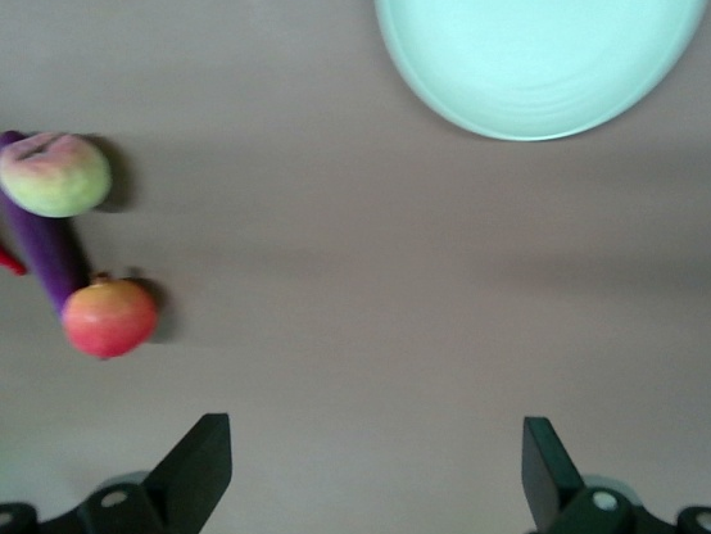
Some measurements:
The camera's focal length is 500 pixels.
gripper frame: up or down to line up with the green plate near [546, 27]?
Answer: up
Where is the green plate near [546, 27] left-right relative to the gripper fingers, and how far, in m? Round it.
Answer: right: 0.11 m
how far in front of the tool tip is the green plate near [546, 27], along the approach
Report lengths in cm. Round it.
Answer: about 24 cm
